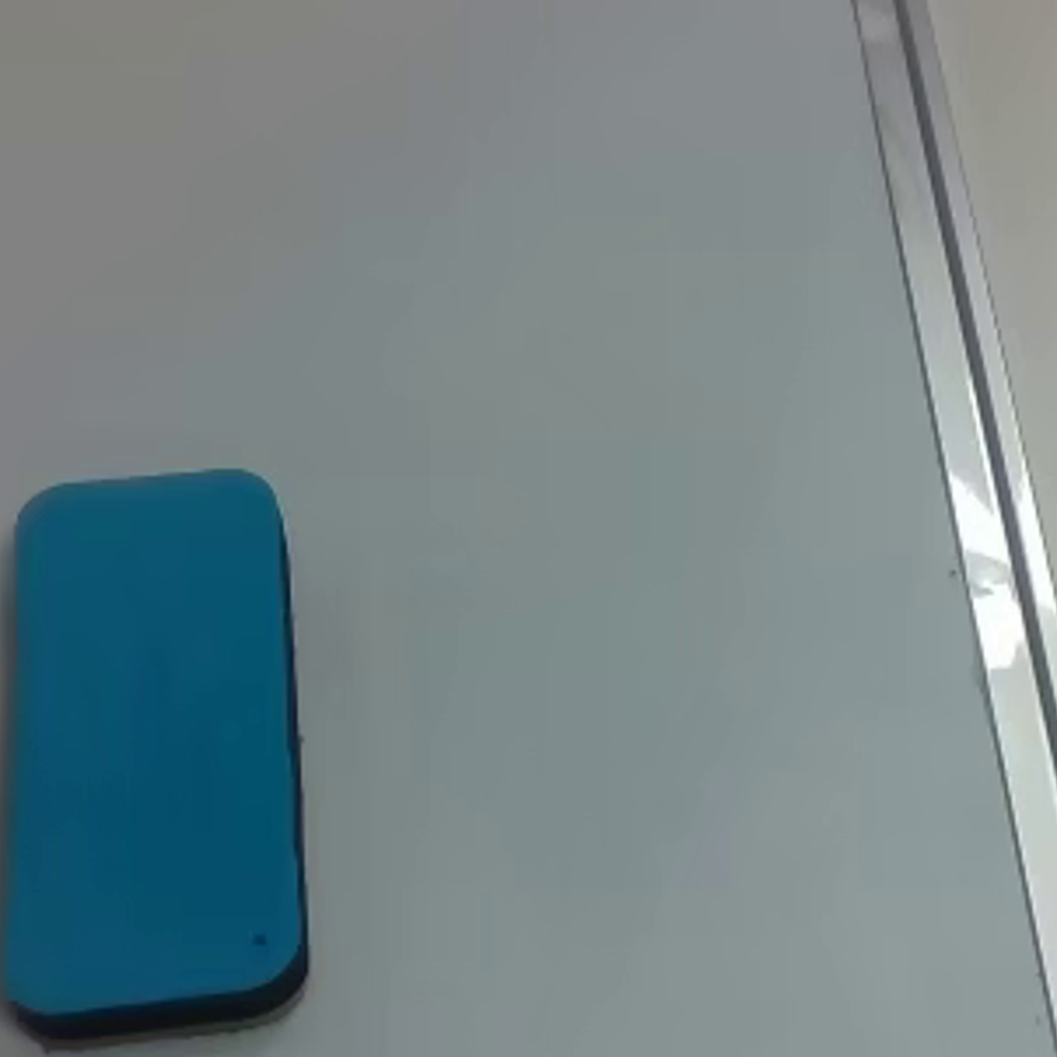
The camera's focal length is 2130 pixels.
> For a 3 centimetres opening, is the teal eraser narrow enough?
nope
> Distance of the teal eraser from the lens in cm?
38.2 centimetres
